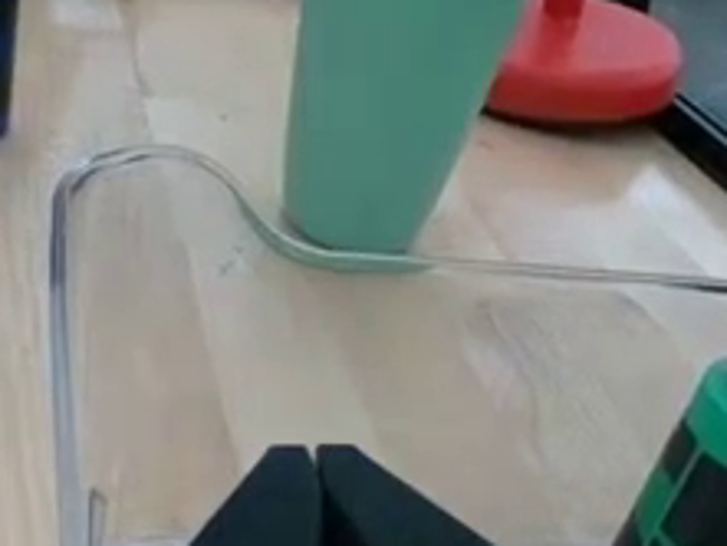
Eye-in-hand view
<question>How far into the scene is the spot at (182, 356), counting from the camera? Give it in cm. A rough figure will do. Use a full sentence.</question>
<answer>The spot at (182, 356) appears at a camera distance of 34 cm.</answer>
<question>quick q: the spot at (606, 251) under 84 cm from the cam? Yes or no?</question>
<answer>yes</answer>
<question>Report the depth value at the spot at (261, 93). Give it in cm. A rough figure will do. Use a full sentence.</question>
<answer>The spot at (261, 93) lies at roughly 55 cm from the camera.</answer>
<question>Does the camera see the spot at (152, 113) from a shorter distance than the spot at (320, 8)? Yes or no?</question>
<answer>no</answer>
<question>Is the spot at (580, 416) or the spot at (152, 162) the nearer one? Use a full sentence.</question>
<answer>Between the spot at (152, 162) and the spot at (580, 416), the nearer to the camera turns out to be the spot at (580, 416).</answer>
<question>What is the distance between the spot at (261, 93) and the spot at (606, 251), measured point to point? Give it in cm. A rough figure will do. Use a full sentence.</question>
<answer>The vector from the spot at (261, 93) to the spot at (606, 251) has a length of 19 cm.</answer>
